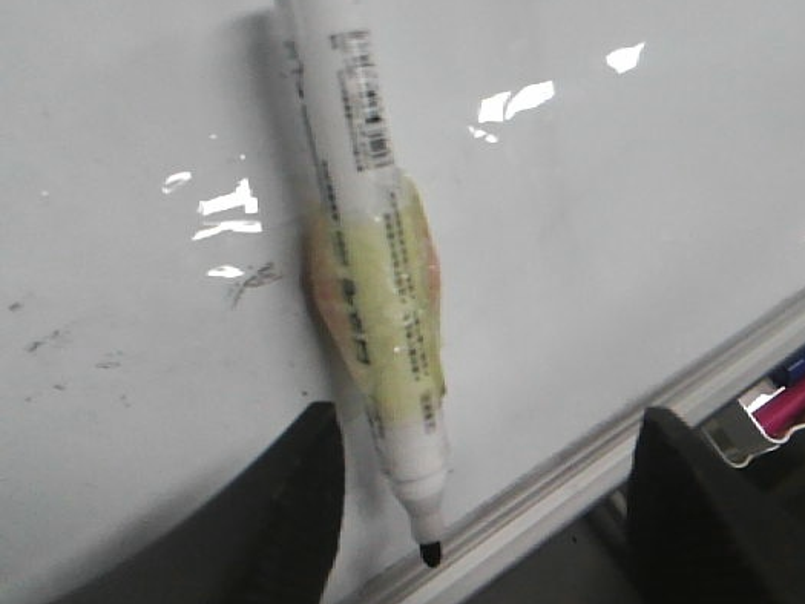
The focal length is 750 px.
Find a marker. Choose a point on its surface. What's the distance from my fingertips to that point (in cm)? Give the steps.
Where the fingertips would meet: pixel (489, 458), depth ≈ 11.6 cm
Marker: pixel (373, 259), depth ≈ 14.5 cm
Ahead = object depth - fingertip depth = 14.5 - 11.6 = 2.9 cm
Right of the fingertips ≈ -2.2 cm
Down from the fingertips ≈ -3.0 cm
Distance = sqrt(ahead^2 + right^2 + down^2) = sqrt(2.9^2 + (-2.2)^2 + (-3.0)^2) = 4.7 cm
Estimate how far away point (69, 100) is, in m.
0.135
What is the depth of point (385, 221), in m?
0.144
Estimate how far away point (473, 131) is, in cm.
18.3
